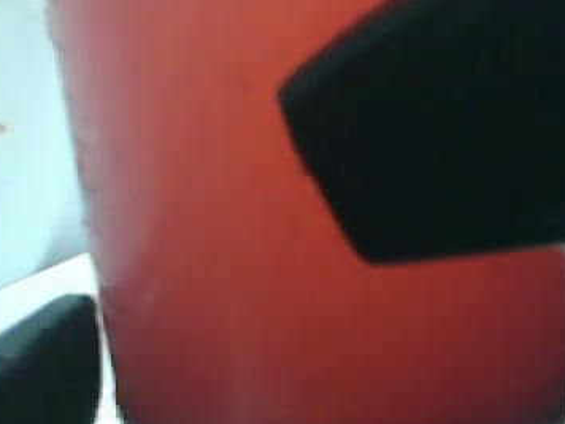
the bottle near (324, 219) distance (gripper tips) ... 0.046m.
